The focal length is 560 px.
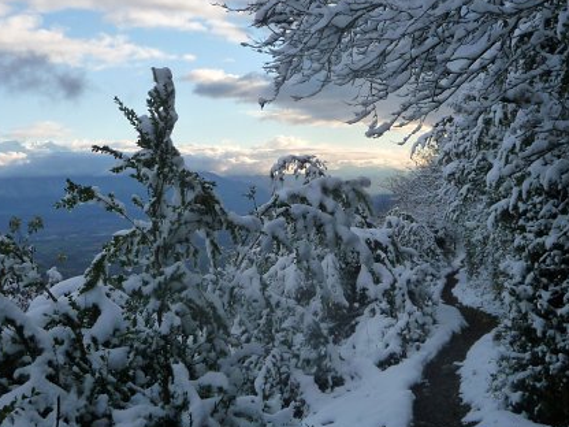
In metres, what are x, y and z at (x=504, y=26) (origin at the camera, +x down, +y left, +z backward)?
(-1.50, -1.77, -4.50)

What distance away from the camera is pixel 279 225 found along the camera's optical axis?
414 centimetres

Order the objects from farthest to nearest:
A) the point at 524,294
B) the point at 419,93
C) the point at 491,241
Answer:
the point at 491,241
the point at 524,294
the point at 419,93

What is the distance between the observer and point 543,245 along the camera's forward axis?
23.8ft

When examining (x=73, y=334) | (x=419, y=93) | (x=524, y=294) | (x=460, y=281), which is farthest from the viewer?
(x=460, y=281)

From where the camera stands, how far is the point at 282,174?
6370 mm

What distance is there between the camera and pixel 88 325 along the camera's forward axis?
4077mm

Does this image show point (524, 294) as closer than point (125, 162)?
No

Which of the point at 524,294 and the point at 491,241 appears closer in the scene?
the point at 524,294

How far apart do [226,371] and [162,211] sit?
1.23 meters

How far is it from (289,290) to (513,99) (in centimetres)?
306

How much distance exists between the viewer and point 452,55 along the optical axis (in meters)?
4.55

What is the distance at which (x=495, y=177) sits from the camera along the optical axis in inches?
257

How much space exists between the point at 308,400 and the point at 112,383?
1135 cm

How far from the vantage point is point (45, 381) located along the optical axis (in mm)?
3166

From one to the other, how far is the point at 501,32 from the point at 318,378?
12.6 meters

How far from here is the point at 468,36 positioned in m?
4.57

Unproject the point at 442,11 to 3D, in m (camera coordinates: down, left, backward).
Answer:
(-1.53, -1.20, -4.26)

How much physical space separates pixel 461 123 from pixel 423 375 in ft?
30.4

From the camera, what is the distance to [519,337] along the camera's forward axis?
27.3 feet

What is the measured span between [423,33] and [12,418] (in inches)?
164

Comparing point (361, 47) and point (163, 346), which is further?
point (361, 47)

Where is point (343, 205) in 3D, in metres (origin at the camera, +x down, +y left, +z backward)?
(-0.06, -0.48, -4.46)
